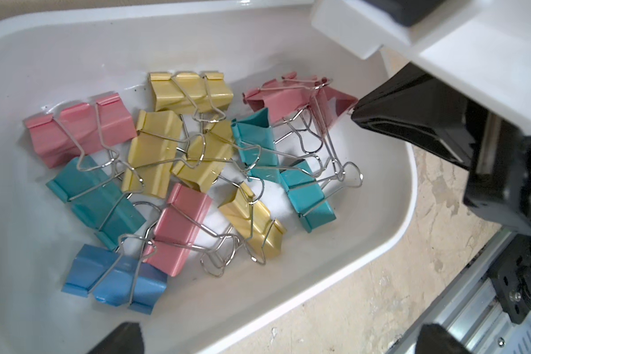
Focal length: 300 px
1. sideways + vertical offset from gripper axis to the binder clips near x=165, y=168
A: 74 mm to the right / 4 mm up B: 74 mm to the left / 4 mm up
B: 74 mm to the left / 4 mm up
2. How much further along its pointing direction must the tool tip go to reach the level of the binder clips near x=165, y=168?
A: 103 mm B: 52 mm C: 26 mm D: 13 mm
A: 103 mm
